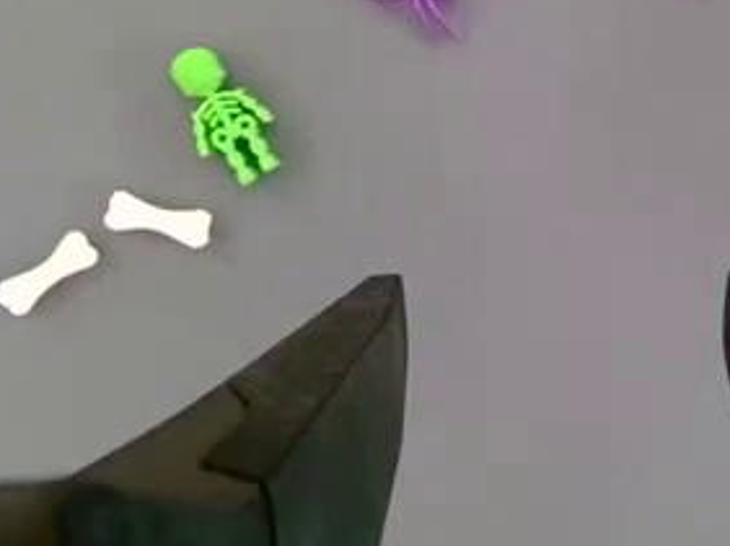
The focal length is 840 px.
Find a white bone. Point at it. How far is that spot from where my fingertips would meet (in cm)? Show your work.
Where the fingertips would meet: pixel (565, 328), depth ≈ 10.9 cm
White bone: pixel (76, 257), depth ≈ 20.2 cm
Ahead = object depth - fingertip depth = 20.2 - 10.9 = 9.3 cm
Right of the fingertips ≈ -10.9 cm
Down from the fingertips ≈ -0.1 cm
Distance = √(ahead² + right² + down²) = √(9.3² + (-10.9)² + (-0.1)²) = 14.3 cm
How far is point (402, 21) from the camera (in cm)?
21.2
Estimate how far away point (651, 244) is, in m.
0.220
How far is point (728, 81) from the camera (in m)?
0.221
